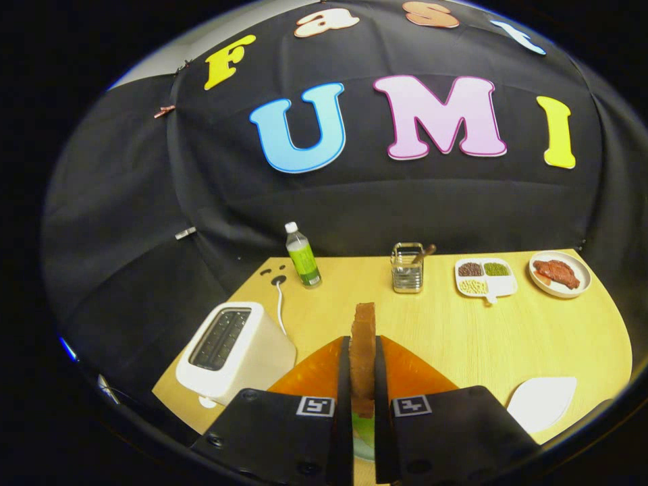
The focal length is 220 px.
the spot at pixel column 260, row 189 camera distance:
75.9 cm
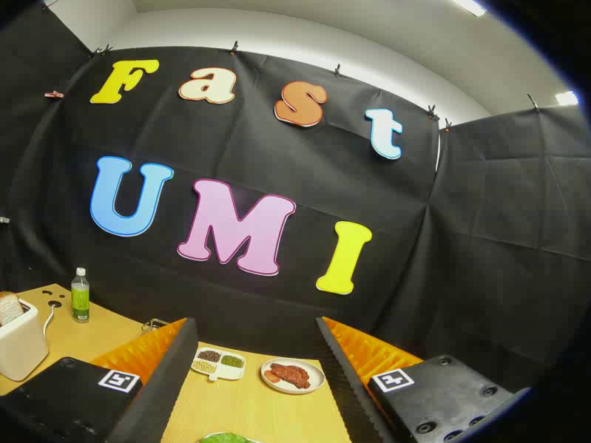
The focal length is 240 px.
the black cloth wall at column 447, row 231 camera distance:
86.0 cm
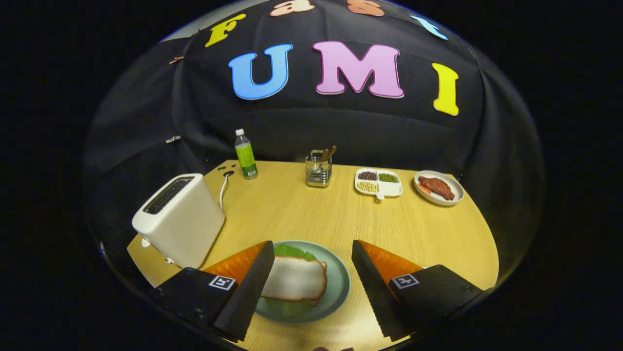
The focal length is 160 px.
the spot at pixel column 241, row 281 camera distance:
7.2 cm
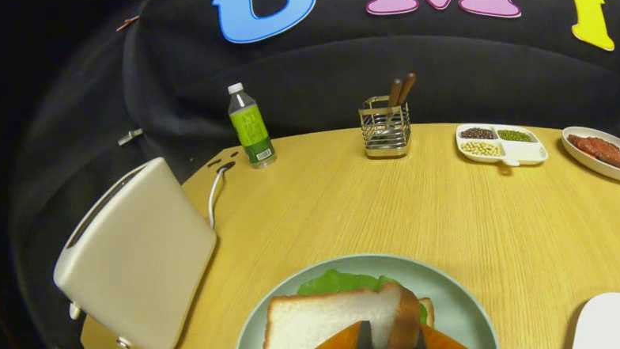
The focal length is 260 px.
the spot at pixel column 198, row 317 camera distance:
24.9 cm
